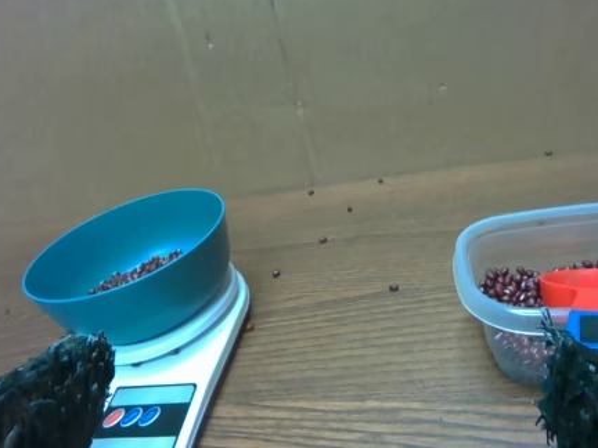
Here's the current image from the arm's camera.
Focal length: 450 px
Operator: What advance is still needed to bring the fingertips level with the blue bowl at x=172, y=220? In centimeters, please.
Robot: About 33.0 cm.
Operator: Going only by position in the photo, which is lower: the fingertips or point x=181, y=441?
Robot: Point x=181, y=441.
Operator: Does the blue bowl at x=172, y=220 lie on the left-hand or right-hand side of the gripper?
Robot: Left.
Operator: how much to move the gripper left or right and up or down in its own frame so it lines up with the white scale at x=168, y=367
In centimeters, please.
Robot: 12.7 cm to the left, 18.8 cm down.
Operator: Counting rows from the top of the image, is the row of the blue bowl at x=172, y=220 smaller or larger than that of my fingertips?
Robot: Smaller.
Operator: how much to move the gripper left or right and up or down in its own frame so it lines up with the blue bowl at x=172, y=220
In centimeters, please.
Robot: 16.5 cm to the left, 13.9 cm down.
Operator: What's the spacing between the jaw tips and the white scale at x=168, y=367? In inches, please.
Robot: About 11.5 in.
